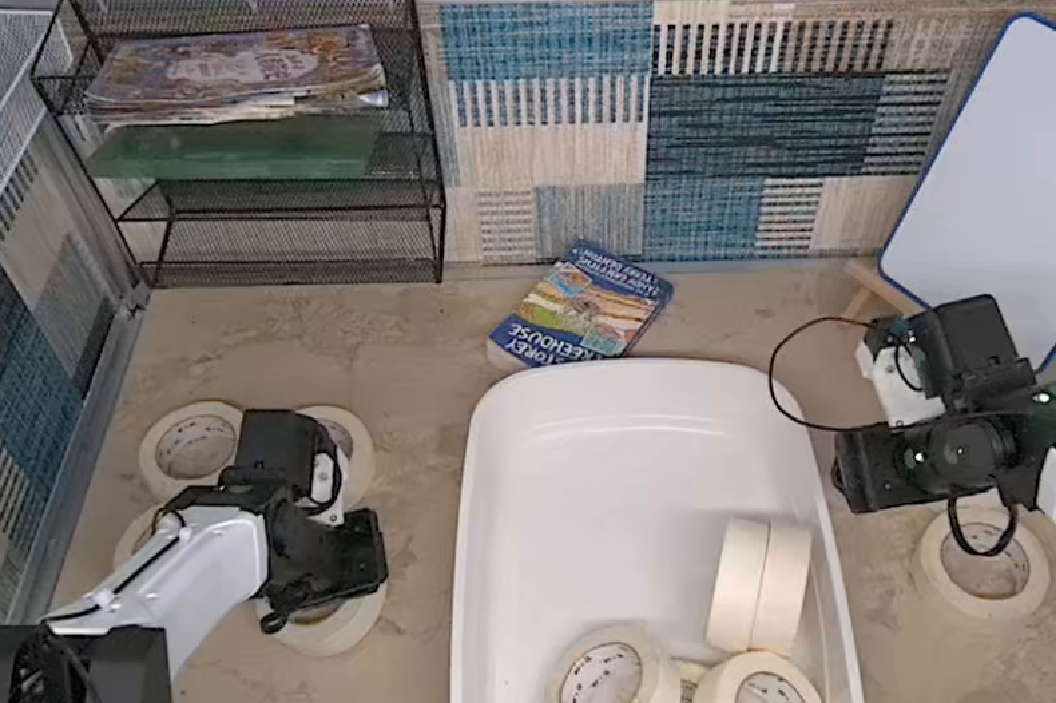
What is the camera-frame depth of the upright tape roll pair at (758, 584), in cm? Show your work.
Physical size ≈ 11.2 cm
Edge pixels: (748, 649), (769, 518)
Size in pixels = sqrt((769 - 748)^2 + (649 - 518)^2) = 133 px
Focal length ≈ 1010 px
Depth = focal length * physical size / size in pixels = 1010 * 11.2 / 133 = 85.1 cm
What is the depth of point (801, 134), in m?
1.14
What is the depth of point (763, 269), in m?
1.28
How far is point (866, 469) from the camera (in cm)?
77.7
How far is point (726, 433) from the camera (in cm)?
106.3
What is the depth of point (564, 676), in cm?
87.2
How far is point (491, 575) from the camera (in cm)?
97.5
